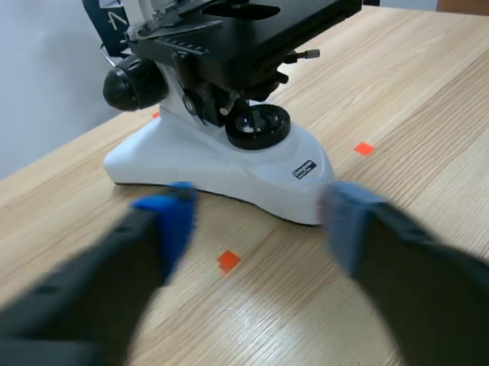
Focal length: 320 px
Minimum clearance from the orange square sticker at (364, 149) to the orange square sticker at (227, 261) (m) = 0.197
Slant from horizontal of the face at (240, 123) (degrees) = 5
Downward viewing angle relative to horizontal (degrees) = 43
